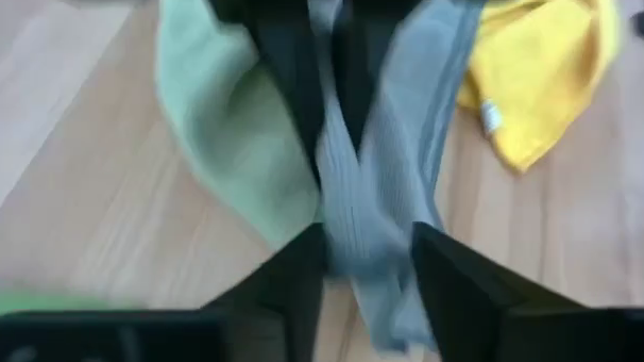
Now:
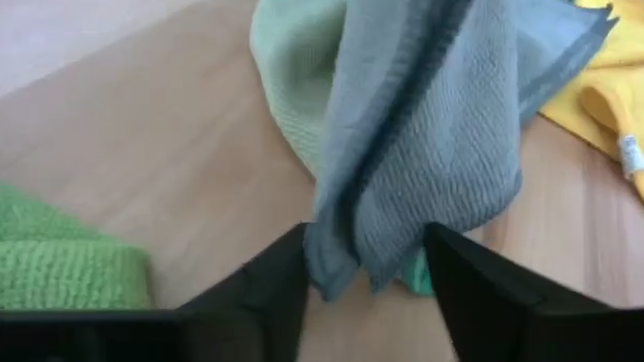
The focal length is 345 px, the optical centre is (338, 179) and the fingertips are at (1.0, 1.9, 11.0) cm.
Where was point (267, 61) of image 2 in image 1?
[181, 128]
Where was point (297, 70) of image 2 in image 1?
[208, 124]
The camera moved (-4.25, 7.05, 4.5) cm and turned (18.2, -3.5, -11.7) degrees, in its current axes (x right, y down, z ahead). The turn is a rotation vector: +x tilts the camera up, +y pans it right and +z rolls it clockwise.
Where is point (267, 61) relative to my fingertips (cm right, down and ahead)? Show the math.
In image 1: (181, 128)
Lens distortion: small
Without the rotation = (181, 128) rotated by (-18.2, 3.5, 11.7) degrees = (209, 210)
Parallax in y = 210 - 61 = 149 px
Pixels from centre = 210 - 179 = 31 px
Depth = (focal length × move down - pixels from centre × move ahead) / parallax = (345 × 7.05 - 31 × 4.5) / 149 = (2432.25 - 139.5) / 149 = 2292.75 / 149 = 15.4 cm
Right of the camera = (x - centre x) × depth / focal length = (267 - 338) × 15.4 / 345 = -3.2 cm
Down from the camera = (y - centre y) × depth / focal length = (61 - 179) × 15.4 / 345 = -5.3 cm
Offset = (right, down, depth) - fingertips = (-3.2, -5.3, 15.4) - (1.0, 1.9, 11.0) = (-4.2, -7.2, 4.4) cm
Between the fingers? no
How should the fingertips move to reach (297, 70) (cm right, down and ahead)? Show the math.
In image 1: (208, 124)
Lens distortion: small
Without the rotation = (208, 124) rotated by (-18.2, 3.5, 11.7) degrees = (235, 211)
Parallax in y = 211 - 70 = 141 px
Pixels from centre = 211 - 179 = 32 px
Depth = (focal length × move down - pixels from centre × move ahead) / parallax = (345 × 7.05 - 32 × 4.5) / 141 = (2432.25 - 144) / 141 = 2288.25 / 141 = 16.2 cm
Right of the camera = (x - centre x) × depth / focal length = (297 - 338) × 16.2 / 345 = -1.9 cm
Down from the camera = (y - centre y) × depth / focal length = (70 - 179) × 16.2 / 345 = -5.1 cm
Offset = (right, down, depth) - fingertips = (-1.9, -5.1, 16.2) - (1.0, 1.9, 11.0) = (-2.9, -7.0, 5.2) cm
Between the fingers? no
